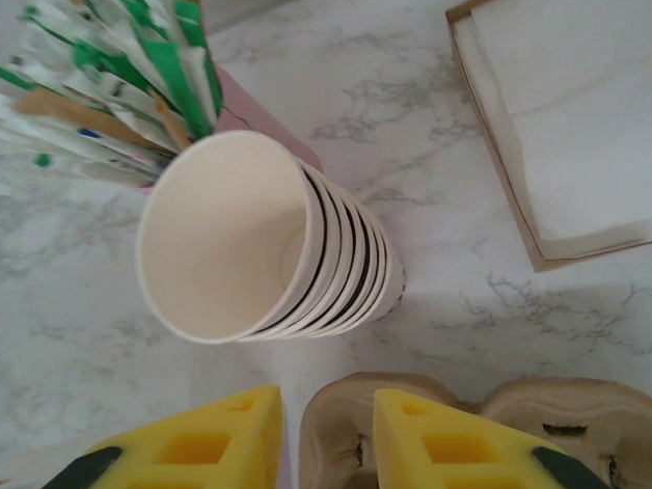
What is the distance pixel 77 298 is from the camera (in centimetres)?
49.6

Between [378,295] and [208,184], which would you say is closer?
[208,184]

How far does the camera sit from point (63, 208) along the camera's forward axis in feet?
1.764

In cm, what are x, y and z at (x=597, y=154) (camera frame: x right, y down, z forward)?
(17.5, -5.8, 26.2)

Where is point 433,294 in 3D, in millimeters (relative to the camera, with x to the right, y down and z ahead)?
(88, 41, 333)

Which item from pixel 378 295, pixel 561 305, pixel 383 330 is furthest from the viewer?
pixel 383 330

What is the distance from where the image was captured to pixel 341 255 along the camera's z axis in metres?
0.181

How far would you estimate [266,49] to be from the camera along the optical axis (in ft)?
1.486

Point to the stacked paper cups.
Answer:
(254, 257)

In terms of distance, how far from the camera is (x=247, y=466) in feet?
0.197

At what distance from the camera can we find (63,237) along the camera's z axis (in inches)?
20.75

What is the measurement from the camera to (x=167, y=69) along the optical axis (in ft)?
0.645

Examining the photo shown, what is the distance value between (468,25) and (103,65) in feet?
0.842

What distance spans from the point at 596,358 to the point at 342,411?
0.181 metres

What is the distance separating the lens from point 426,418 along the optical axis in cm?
7.3

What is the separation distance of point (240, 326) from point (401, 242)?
195 mm

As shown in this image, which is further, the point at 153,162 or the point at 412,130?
the point at 412,130

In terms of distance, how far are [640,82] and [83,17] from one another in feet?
1.088
